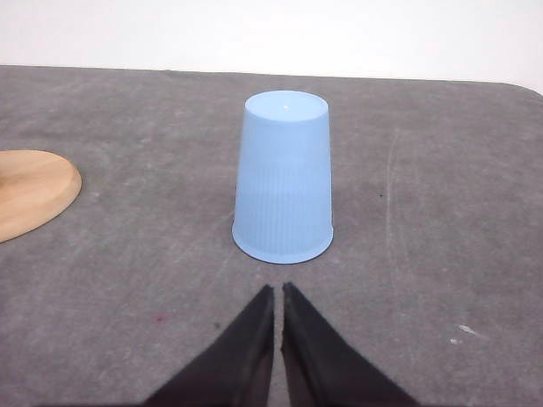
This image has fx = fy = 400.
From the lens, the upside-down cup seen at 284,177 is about 10.3 inches away.
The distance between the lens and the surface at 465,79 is 26.5 inches.
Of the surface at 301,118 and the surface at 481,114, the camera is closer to the surface at 301,118.
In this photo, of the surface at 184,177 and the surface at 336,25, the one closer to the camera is the surface at 184,177.
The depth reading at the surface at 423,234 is 12.9 inches.
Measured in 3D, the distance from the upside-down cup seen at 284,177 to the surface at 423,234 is 5.5 inches.
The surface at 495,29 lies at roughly 24.6 inches from the camera.
